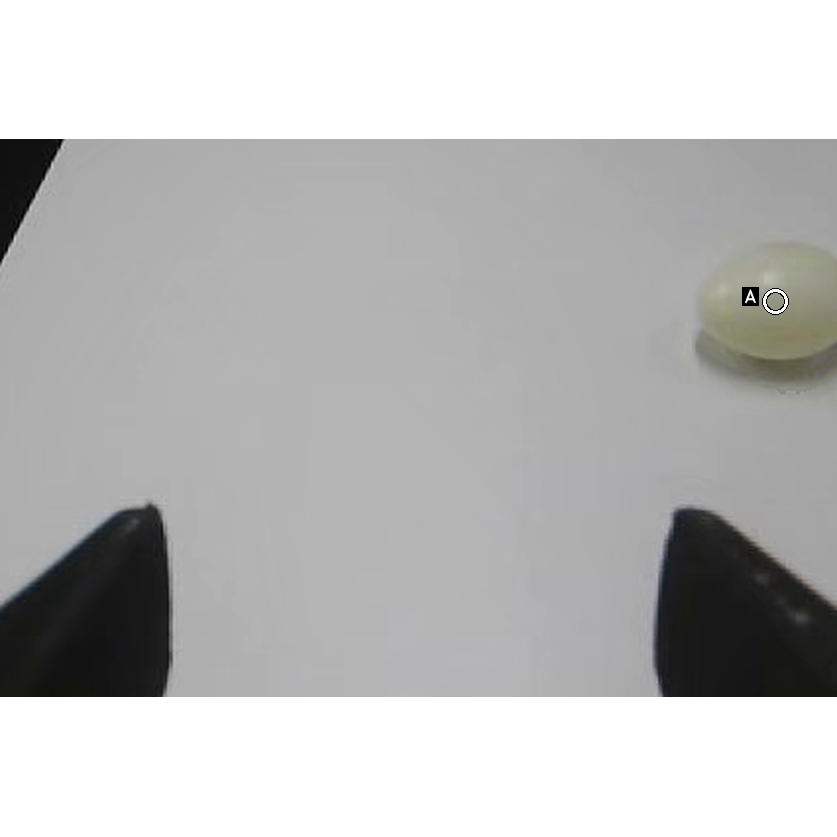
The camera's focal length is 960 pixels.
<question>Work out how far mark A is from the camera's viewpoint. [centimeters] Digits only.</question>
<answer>34.9</answer>
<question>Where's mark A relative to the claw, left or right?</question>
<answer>right</answer>
